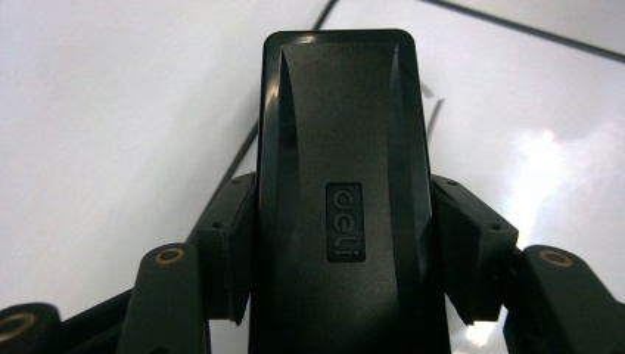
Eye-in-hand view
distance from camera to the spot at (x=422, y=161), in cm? Depth: 8.3 centimeters.
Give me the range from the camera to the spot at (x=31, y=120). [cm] I'd say 15.5 centimeters.
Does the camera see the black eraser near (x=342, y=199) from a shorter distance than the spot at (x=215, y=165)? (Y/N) Y.
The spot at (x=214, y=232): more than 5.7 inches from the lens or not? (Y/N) N.
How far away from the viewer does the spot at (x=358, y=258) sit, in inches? Depth: 3.0 inches.
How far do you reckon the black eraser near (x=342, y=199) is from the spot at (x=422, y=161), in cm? ~2.3 centimeters
